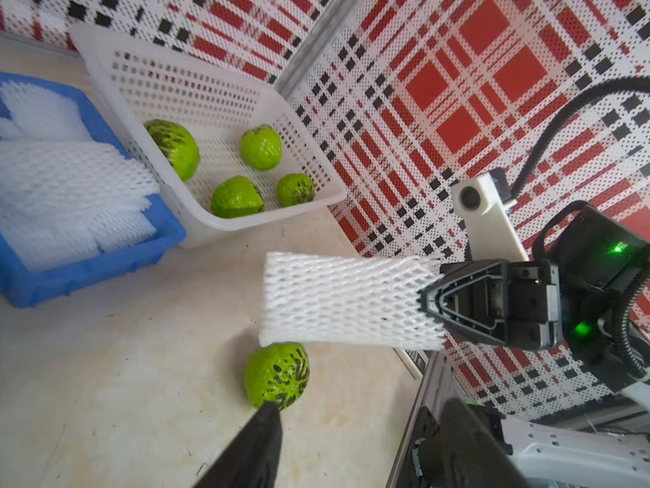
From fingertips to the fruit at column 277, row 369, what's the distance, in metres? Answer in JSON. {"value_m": 0.240}
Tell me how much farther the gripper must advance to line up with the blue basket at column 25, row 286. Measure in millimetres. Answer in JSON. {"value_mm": 118}
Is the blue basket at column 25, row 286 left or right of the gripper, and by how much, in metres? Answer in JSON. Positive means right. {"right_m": -0.251}
